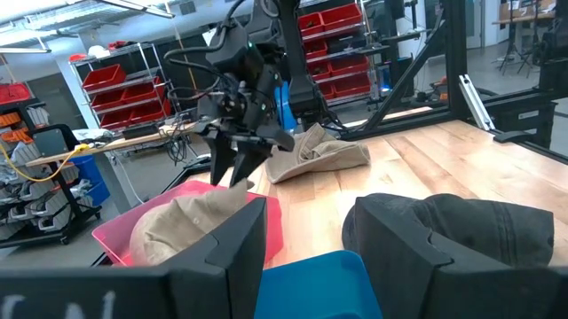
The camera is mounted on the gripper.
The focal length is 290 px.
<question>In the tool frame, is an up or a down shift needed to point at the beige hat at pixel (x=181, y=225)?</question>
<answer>down</answer>
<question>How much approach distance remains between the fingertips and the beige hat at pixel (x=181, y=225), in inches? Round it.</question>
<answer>9 inches</answer>
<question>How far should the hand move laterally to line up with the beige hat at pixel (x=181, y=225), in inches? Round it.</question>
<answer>6 inches left</answer>
